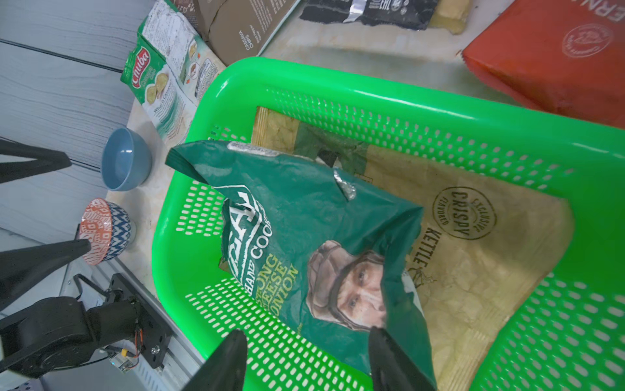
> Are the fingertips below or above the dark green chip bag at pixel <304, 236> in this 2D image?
Below
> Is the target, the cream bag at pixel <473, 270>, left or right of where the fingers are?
Right
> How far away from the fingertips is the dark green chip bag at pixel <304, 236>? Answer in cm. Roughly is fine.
9 cm
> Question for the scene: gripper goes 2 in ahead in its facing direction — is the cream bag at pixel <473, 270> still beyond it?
Yep
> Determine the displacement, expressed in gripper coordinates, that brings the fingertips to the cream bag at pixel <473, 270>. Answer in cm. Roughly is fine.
Right 13 cm, down 4 cm, forward 8 cm
